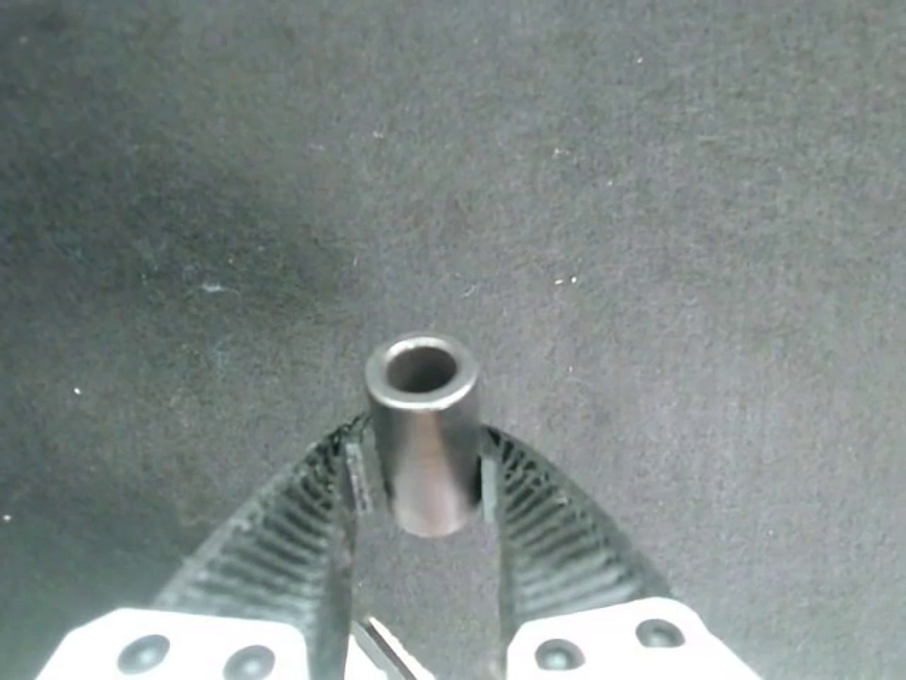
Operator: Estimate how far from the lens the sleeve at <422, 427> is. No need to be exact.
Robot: The sleeve at <422, 427> sits about 10 centimeters away.
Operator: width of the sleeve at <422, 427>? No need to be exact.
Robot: About 2 centimeters.
